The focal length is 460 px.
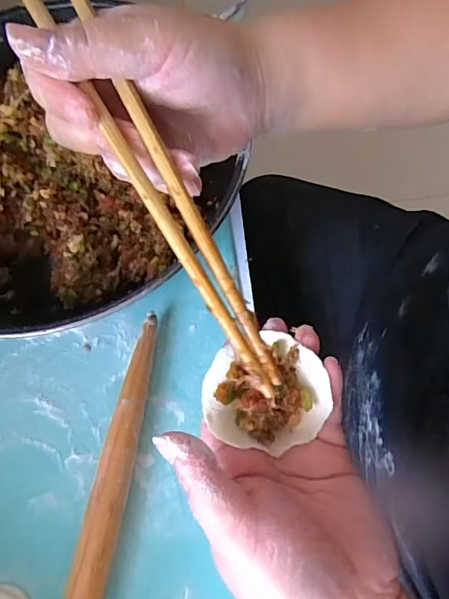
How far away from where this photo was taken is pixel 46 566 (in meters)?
0.34

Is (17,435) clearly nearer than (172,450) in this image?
No

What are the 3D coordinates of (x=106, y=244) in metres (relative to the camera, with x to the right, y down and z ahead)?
(-0.099, -0.047, 0.423)

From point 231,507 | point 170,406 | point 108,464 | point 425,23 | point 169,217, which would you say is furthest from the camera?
point 170,406

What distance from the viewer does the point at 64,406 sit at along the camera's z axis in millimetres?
392

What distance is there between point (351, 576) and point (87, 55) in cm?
23.1

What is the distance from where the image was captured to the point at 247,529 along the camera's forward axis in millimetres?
170

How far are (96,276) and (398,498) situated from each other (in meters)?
0.28

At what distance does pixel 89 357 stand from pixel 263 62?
279 millimetres

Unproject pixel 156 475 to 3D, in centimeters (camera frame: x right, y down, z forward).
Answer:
(-4.9, 13.7, 35.8)

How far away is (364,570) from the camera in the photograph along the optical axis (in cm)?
17.5

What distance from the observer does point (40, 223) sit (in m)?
0.44

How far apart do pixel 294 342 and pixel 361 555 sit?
0.10 m

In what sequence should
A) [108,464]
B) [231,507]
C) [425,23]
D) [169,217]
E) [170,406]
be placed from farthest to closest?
[170,406] → [108,464] → [425,23] → [169,217] → [231,507]

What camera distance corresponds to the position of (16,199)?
1.418ft

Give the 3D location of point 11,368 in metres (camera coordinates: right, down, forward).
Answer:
(-0.175, 0.060, 0.414)

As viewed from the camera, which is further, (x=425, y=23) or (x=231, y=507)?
(x=425, y=23)

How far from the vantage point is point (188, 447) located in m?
0.19

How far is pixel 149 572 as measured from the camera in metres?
0.33

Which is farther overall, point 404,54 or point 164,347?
point 164,347

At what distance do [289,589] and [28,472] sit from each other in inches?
10.88

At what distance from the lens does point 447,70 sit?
0.860 feet

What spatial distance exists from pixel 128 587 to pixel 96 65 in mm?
321
